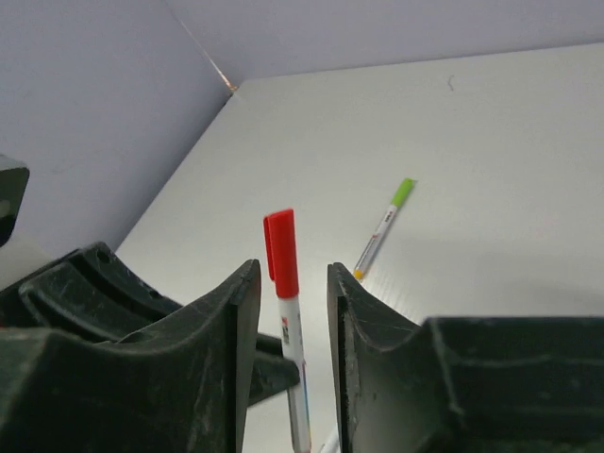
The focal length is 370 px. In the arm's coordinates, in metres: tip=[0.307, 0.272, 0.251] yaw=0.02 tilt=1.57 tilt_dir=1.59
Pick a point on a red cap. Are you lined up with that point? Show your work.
Red cap: at (279, 236)
Going straight down, the gripper lands at: (431, 403)
Offset right in the picture ~ -0.010 m
Offset up in the picture ~ 0.016 m
Picture right, in the arm's axes = (cos(yaw), sin(yaw)) = (cos(0.02), sin(0.02)) = (1.000, 0.020)
Picture up, in the arm's axes = (-sin(yaw), cos(yaw)) = (-0.020, 1.000)
Move = offset right * picture right + offset up * picture up = -0.010 * (1.000, 0.020) + 0.016 * (-0.020, 1.000) = (-0.010, 0.016) m
New position = tip + move = (0.307, 0.272) + (-0.010, 0.016) = (0.297, 0.288) m
Distance to move = sqrt((-0.010)**2 + 0.016**2) = 0.019 m
Lined up (within 0.02 m)? 0.019 < 0.02, so yes
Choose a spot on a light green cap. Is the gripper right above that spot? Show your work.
Light green cap: at (406, 186)
Going straight down, the gripper lands at: (431, 403)
Offset right in the picture ~ 0.021 m, after correcting for the viewing angle (in raw pixels, the point is left of the landing spot)
Offset up in the picture ~ 0.240 m
Picture right, in the arm's axes = (cos(yaw), sin(yaw)) = (cos(0.02), sin(0.02)) = (1.000, 0.020)
Picture up, in the arm's axes = (-sin(yaw), cos(yaw)) = (-0.020, 1.000)
Move = offset right * picture right + offset up * picture up = 0.021 * (1.000, 0.020) + 0.240 * (-0.020, 1.000) = (0.016, 0.240) m
New position = tip + move = (0.307, 0.272) + (0.016, 0.240) = (0.323, 0.512) m
Distance to move = sqrt(0.016**2 + 0.240**2) = 0.241 m
Lined up (within 0.02 m)? 0.241 >= 0.02, so no
